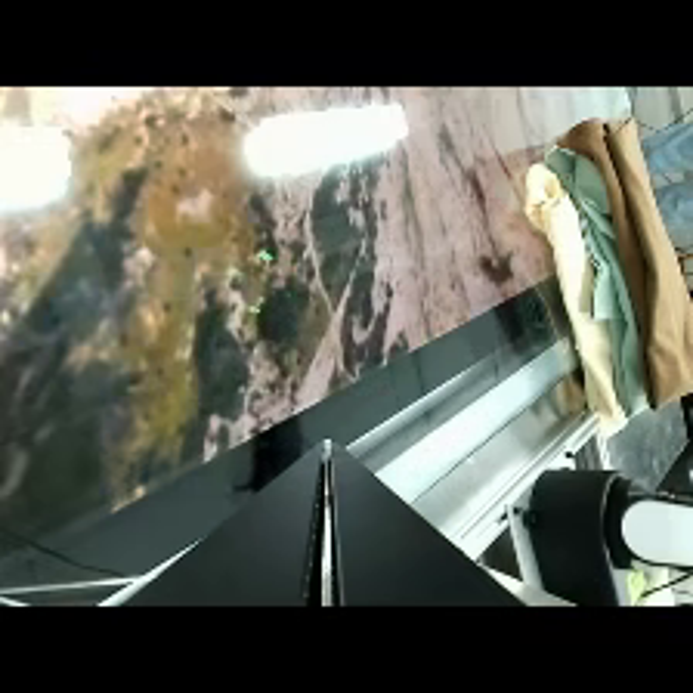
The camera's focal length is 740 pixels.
**Question:** Say the depth of the spot at [474, 539]. [cm] Leave out the unit.
**Answer:** 63.3

**Question:** Say the depth of the spot at [453, 552]. [cm] Leave out the unit.
**Answer:** 12.0

**Question:** Say the depth of the spot at [20, 168]. [cm] Leave out the unit.
**Answer:** 37.4

**Question:** Say the depth of the spot at [604, 536]. [cm] Leave out the unit.
**Answer:** 65.2

**Question:** Say the depth of the spot at [230, 329]. [cm] Leave out the unit.
**Answer:** 47.8

**Question:** Say the depth of the spot at [409, 542]. [cm] Leave out the unit.
**Answer:** 12.3

**Question:** Need depth of the spot at [576, 137] from the camera. [cm] Leave out the unit.
**Answer:** 77.3

